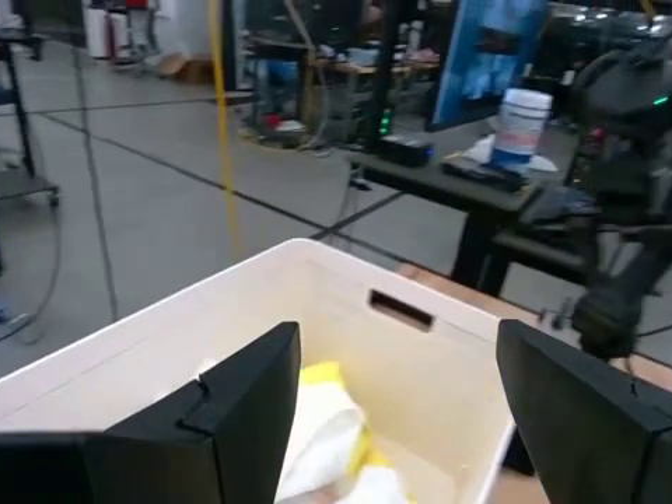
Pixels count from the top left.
Please report the distance between the lens and pixel (x=17, y=262). Measure in meters. Answer in a sentence. The camera is separated from pixel (x=17, y=262) by 2.27 m.
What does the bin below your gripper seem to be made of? It seems to be made of white plastic.
How far back from the lens is pixel (x=59, y=151)? Measure in meters. Answer in a sentence. Relative to the camera, pixel (x=59, y=151) sits at a depth of 3.67 m.
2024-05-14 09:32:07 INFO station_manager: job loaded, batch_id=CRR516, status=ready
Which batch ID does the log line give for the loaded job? The log line gives the batch ID as CRR516.
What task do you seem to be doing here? Picking items from a bin
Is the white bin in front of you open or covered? The white bin is open at the top.
Please identify which of pixel (x=492, y=100) and the spot at (x=328, y=419) is nearest the camera. Answer in a sentence. From the camera's viewpoint, the closer of pixel (x=492, y=100) and the spot at (x=328, y=419) is the spot at (x=328, y=419).
how far apart pixel (x=623, y=287) and the spot at (x=328, y=419)
Measure in meters. Tell me briefly. Straight-line distance, pixel (x=623, y=287) to the spot at (x=328, y=419): 0.33 m.
